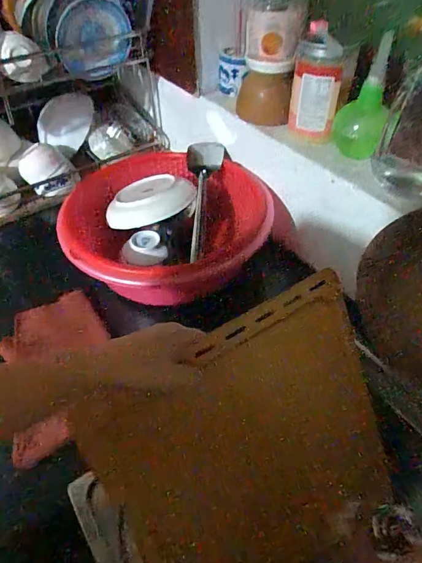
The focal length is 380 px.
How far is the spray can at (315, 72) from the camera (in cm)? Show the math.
Opposite edges: (324, 21), (308, 139)
Real size ≈ 18.9 cm
Size in pixels = sqrt((324 - 308)^2 + (139 - 21)^2) = 119 px
Distance from the camera = focal length * real size / size in pixels = 380 * 18.9 / 119 = 60.4 cm
